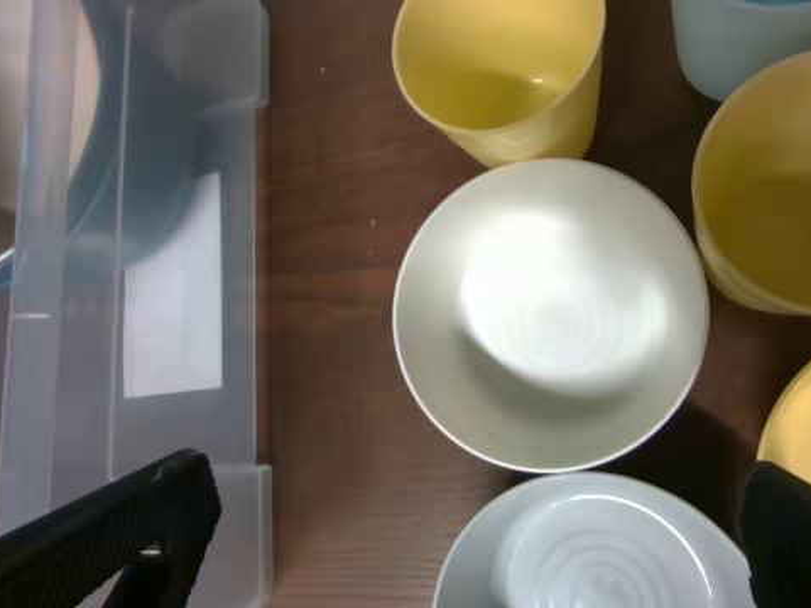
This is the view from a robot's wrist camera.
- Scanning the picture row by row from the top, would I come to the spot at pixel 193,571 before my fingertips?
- No.
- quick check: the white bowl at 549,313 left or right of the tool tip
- Right.
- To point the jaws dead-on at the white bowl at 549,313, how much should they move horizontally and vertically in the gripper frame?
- 3.5 cm to the right, 3.7 cm down.
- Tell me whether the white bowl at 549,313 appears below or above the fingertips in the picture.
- Above.
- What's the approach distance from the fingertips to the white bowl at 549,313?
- Approx. 15.3 cm.
